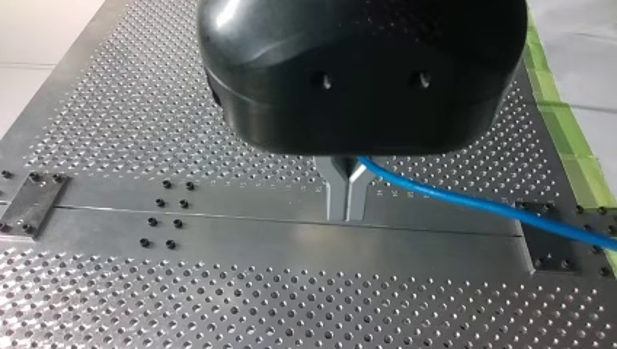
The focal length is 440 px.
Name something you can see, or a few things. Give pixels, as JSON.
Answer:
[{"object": "blue cable", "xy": [472, 202]}]

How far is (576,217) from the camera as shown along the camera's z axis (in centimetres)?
55.3

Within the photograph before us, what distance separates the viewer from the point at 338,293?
1.595ft

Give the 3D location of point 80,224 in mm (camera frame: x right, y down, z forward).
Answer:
(-279, 44, 533)

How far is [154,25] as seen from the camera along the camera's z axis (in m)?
0.827

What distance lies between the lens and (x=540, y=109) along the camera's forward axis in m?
0.690

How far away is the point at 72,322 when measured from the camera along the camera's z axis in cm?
45.4

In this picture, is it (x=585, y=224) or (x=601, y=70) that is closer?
(x=585, y=224)

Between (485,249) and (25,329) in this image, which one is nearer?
(25,329)

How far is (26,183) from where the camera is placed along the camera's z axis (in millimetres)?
567

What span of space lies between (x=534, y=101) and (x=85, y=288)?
683 mm

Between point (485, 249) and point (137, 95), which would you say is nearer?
point (485, 249)

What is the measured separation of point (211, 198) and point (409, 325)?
28.3cm

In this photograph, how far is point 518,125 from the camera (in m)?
0.663

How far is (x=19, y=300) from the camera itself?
46.8 cm

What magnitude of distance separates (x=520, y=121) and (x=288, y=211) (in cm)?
38.5

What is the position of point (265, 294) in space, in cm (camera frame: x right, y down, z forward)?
(-5.2, 11.5, 47.8)

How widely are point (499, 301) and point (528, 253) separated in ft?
0.248
